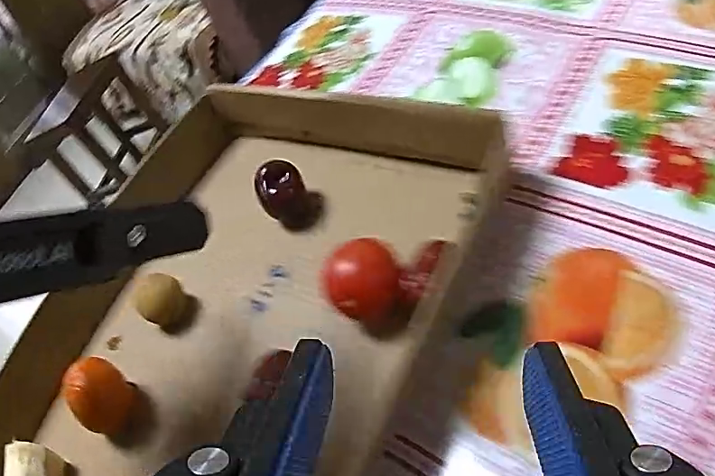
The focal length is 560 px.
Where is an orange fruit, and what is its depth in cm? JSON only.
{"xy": [99, 392], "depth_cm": 20.8}
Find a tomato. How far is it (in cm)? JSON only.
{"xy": [361, 279], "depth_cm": 20.9}
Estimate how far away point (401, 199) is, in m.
0.265
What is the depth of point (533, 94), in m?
0.288
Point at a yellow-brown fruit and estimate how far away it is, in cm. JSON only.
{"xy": [162, 300], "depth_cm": 24.6}
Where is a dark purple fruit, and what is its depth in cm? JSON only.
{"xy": [278, 187], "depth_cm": 26.9}
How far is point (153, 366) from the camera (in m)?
0.243
